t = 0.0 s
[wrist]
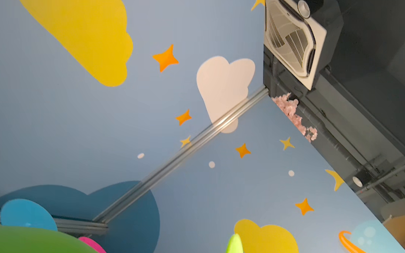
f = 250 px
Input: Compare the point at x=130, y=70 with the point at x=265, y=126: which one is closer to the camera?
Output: The point at x=130, y=70.
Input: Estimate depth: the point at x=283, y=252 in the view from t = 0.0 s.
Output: 31.5 inches.
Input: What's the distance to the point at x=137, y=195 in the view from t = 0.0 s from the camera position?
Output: 39.2 inches.
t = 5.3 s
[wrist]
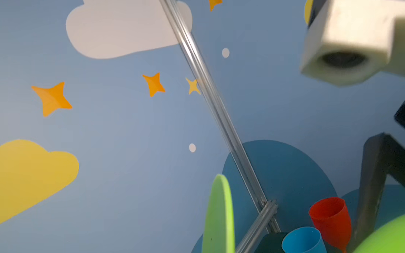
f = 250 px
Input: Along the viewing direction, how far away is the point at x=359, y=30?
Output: 4.0 inches.
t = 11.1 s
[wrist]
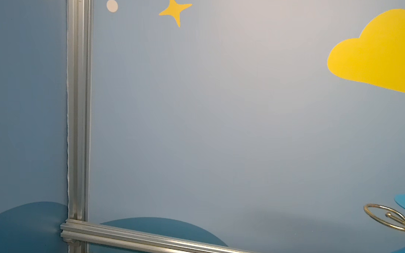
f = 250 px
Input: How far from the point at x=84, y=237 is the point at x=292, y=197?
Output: 18.7 inches.
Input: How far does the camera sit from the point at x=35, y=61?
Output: 18.0 inches.
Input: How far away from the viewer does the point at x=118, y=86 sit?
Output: 21.0 inches.
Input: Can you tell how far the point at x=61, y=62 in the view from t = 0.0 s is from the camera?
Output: 19.7 inches.
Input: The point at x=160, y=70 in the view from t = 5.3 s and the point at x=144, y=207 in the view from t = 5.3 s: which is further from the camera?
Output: The point at x=160, y=70 in the view from t = 5.3 s.
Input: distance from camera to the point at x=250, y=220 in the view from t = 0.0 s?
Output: 34.1 inches.
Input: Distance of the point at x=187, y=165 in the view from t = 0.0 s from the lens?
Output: 39.5 inches.
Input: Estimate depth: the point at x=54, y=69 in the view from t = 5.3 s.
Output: 21.1 inches.
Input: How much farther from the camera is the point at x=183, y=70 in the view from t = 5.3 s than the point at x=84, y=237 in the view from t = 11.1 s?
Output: 10.2 inches.
